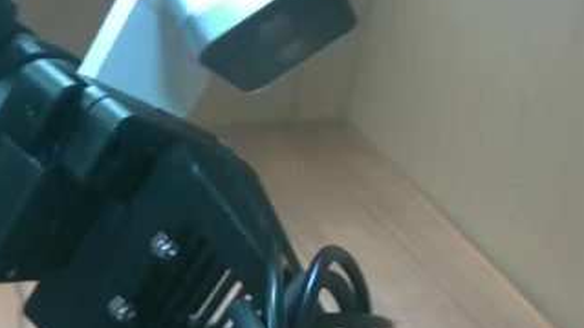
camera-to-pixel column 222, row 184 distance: 159 millimeters
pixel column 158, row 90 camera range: 175 millimeters
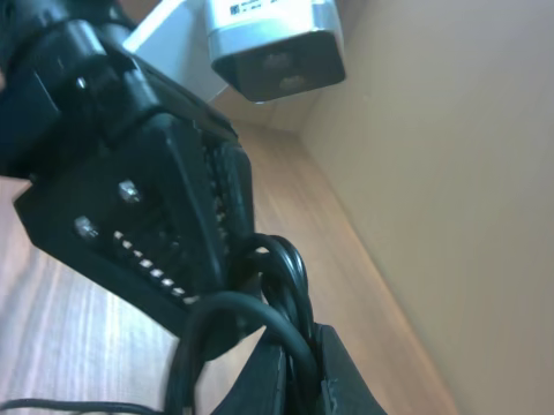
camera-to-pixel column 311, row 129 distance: 1092 millimeters
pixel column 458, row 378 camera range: 631 millimeters
